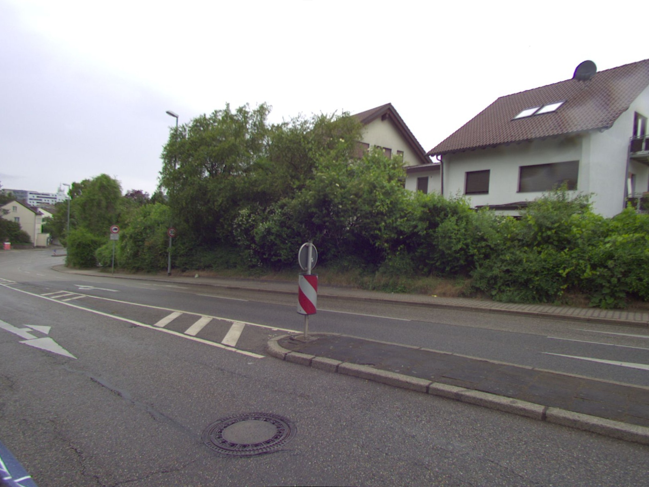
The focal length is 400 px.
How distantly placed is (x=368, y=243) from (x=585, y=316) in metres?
9.22

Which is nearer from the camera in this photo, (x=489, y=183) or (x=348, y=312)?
(x=348, y=312)

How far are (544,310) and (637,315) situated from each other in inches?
78.7

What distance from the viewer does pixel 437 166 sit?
91.3 feet

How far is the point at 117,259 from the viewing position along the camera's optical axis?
3189 centimetres

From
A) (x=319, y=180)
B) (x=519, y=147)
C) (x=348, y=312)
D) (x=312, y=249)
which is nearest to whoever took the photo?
(x=348, y=312)

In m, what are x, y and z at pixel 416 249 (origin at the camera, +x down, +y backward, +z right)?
(0.23, -16.87, 3.80)

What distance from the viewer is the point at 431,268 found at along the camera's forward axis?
52.5 feet

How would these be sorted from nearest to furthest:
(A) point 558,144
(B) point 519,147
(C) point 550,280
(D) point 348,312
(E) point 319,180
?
(D) point 348,312, (C) point 550,280, (E) point 319,180, (A) point 558,144, (B) point 519,147

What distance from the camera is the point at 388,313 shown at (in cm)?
1084

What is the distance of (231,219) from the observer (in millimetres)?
21326

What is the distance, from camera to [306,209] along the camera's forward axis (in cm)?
1795

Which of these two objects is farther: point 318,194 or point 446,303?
point 318,194

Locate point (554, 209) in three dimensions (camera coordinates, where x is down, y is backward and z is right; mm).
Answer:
(-998, -12515, 6949)

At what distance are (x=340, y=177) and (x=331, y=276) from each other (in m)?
4.20

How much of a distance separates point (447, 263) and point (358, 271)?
3628 mm

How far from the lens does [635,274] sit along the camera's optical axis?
11.0 metres

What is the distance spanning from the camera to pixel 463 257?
14386mm

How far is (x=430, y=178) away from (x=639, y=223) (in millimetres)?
17217

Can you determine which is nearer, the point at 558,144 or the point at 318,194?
the point at 318,194

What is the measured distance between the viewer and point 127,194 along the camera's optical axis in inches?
2287

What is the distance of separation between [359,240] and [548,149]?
1104 cm

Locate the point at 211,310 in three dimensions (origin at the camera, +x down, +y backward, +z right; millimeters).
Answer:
(1746, -10755, -3029)
